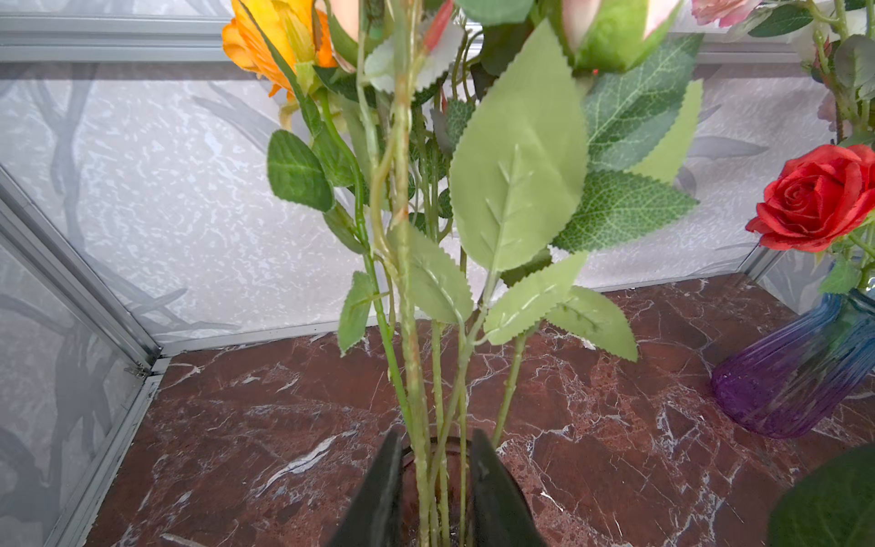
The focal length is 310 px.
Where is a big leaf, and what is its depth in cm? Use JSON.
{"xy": [517, 167], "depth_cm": 9.3}
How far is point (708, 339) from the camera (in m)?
0.534
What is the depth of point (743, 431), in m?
0.422
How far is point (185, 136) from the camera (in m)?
0.346
